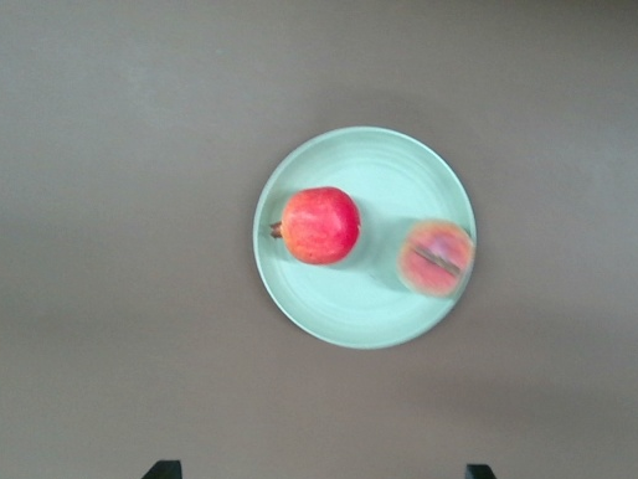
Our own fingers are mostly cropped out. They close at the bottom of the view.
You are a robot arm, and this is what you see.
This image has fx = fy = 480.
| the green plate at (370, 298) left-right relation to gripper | right |
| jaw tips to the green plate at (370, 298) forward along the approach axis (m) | 0.365 |
